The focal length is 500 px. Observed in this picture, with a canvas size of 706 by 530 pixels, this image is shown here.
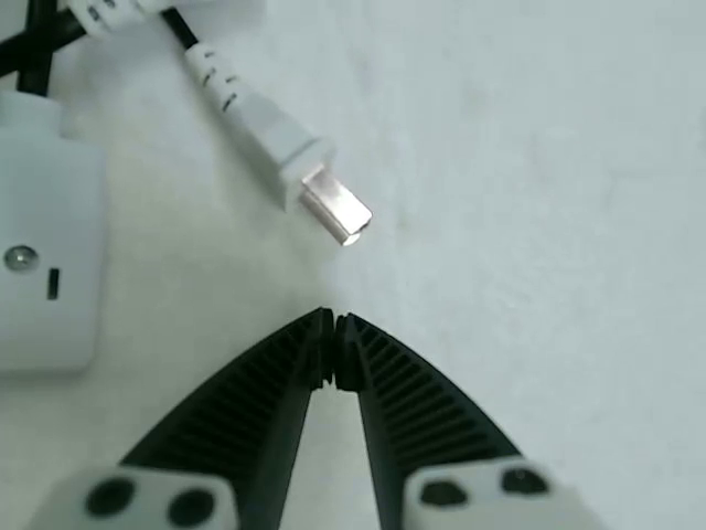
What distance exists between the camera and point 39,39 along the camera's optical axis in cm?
9.2

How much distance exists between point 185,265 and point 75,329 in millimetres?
27

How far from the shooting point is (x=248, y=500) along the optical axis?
7.4cm

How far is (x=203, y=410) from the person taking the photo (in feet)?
0.299

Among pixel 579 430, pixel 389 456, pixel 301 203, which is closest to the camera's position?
pixel 389 456

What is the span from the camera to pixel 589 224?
0.126 metres

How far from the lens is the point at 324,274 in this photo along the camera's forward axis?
0.404 ft

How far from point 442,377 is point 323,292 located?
0.038 metres

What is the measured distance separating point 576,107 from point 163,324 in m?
0.113

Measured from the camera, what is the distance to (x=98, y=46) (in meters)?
0.109

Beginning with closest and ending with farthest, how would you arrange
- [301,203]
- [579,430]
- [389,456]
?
1. [389,456]
2. [301,203]
3. [579,430]

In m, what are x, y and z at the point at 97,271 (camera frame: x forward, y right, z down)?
(0.104, -0.056, 0.001)

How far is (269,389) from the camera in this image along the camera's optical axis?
9.8cm

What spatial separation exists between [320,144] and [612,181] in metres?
0.076

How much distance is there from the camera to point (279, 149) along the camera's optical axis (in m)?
0.097

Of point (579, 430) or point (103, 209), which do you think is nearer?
point (103, 209)

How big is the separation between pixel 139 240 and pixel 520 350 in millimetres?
99

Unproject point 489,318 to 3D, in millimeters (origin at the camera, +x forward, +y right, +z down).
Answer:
(129, 32, 14)

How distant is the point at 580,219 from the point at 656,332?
0.039m

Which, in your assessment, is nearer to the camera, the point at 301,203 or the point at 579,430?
the point at 301,203

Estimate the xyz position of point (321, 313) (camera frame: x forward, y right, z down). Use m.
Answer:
(0.119, -0.011, 0.011)

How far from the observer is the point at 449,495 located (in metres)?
0.072

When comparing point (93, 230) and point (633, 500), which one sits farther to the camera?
point (633, 500)
